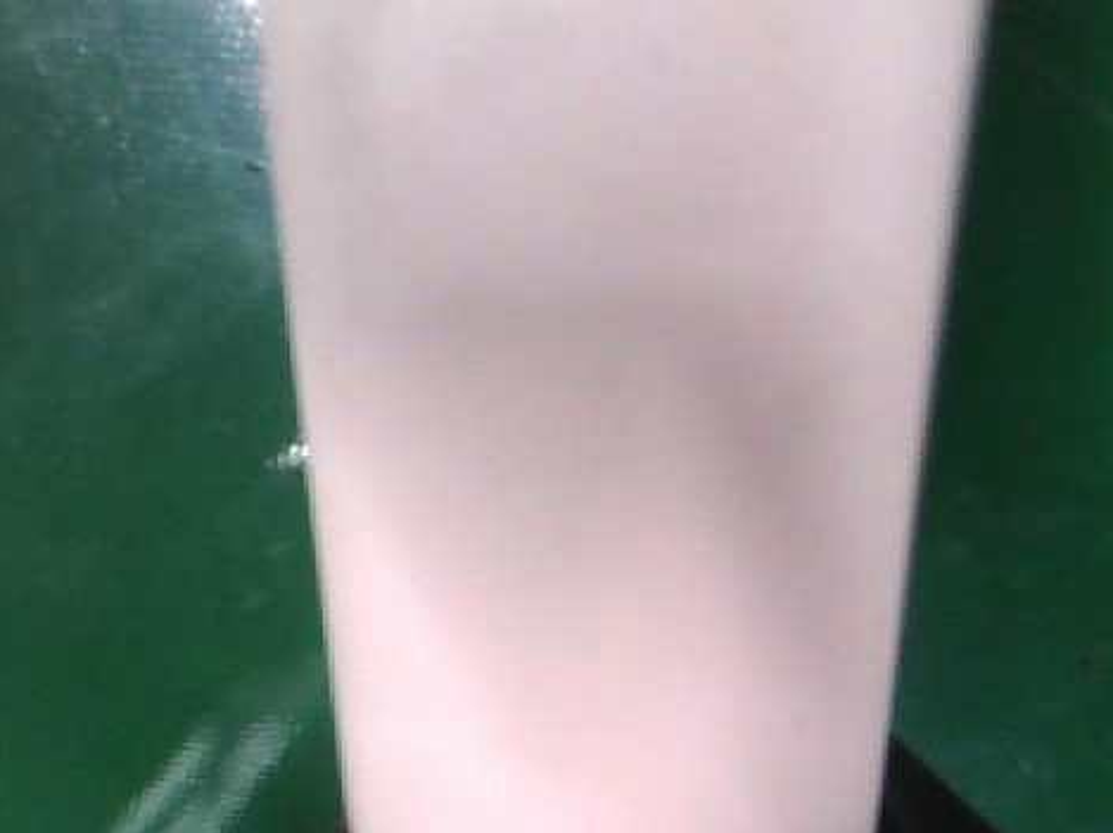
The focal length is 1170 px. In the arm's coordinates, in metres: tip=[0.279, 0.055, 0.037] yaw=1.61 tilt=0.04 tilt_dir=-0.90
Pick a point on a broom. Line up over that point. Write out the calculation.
Broom: at (618, 475)
Going straight down, the gripper lands at: (640, 821)
Offset right in the image ≈ -0.002 m
Offset up in the image ≈ 0.047 m
Image right, in the arm's axes = (cos(yaw), sin(yaw)) = (cos(1.61), sin(1.61)) = (-0.039, 0.999)
Image up, in the arm's axes = (-sin(yaw), cos(yaw)) = (-0.999, -0.039)
Move = offset right · image right + offset up · image up = -0.002 · (-0.039, 0.999) + 0.047 · (-0.999, -0.039) = (-0.047, -0.004) m
Target = tip + move = (0.279, 0.055) + (-0.047, -0.004) = (0.232, 0.051) m
Length of the move = √((-0.047)² + (-0.004)²) = 0.047 m
Already lined up (within 0.02 m)? 0.047 ≥ 0.02, so no
